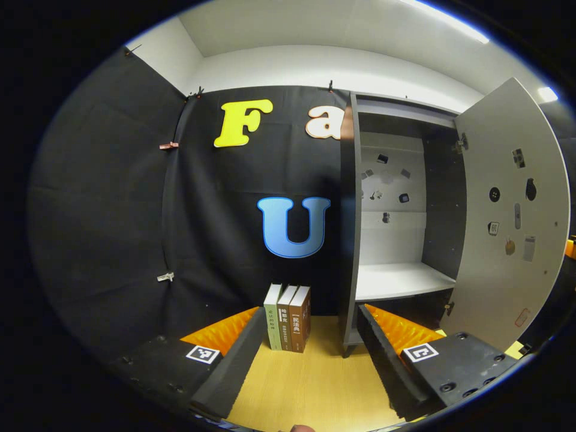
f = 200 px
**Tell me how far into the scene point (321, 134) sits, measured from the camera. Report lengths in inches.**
Maybe 33.3 in.

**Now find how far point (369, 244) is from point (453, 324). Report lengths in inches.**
Straight line: 19.6 in.

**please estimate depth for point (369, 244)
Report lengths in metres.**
The depth is 0.714 m.

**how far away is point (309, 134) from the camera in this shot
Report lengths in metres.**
Approximately 0.849 m.

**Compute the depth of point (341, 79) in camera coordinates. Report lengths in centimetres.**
About 84.2 cm from the camera.

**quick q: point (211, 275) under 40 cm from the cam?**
no

